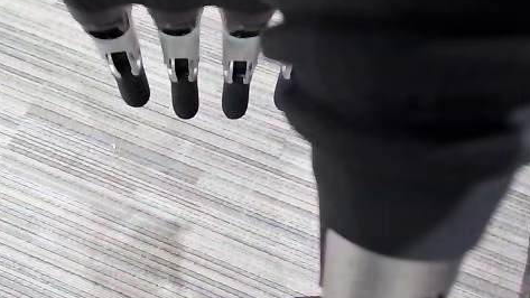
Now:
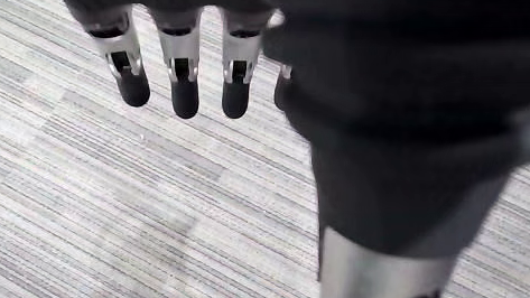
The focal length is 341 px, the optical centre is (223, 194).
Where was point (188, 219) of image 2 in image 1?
[169, 225]
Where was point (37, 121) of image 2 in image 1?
[2, 139]
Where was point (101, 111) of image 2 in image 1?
[69, 123]
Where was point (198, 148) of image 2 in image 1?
[173, 152]
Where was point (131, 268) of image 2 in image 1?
[115, 282]
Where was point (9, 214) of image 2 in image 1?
out of view
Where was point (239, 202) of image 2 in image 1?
[219, 203]
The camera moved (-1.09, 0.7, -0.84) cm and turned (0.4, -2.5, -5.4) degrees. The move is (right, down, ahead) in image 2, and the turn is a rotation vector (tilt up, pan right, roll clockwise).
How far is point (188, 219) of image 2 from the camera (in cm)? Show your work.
Match in image 1: (169, 225)
Lens distortion: small
With the camera's turn undone = (169, 225) rotated by (-0.4, 2.5, 5.4) degrees = (181, 223)
Disparity in x = 181 - 188 = -7 px, too small to triangulate
Estimated depth: about 59.0 cm
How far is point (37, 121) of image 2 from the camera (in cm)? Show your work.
Match in image 1: (2, 139)
Lens distortion: small
With the camera's turn undone = (2, 139) rotated by (-0.4, 2.5, 5.4) degrees = (29, 124)
Disparity in x = 29 - 37 = -8 px, too small to triangulate
Estimated depth: about 63.4 cm
